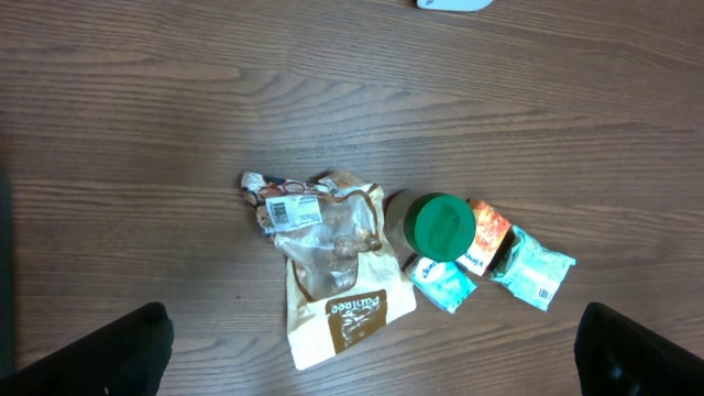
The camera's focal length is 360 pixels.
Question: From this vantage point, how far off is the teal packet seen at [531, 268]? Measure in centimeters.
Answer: about 43.7 centimeters

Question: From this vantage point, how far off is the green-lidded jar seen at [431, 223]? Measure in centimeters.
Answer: about 33.7 centimeters

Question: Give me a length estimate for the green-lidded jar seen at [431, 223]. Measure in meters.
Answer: about 0.098 meters

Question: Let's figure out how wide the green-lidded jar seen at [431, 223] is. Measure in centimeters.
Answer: about 6.1 centimeters

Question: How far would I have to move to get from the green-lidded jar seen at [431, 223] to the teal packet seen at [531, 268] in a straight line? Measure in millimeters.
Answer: about 187 millimeters

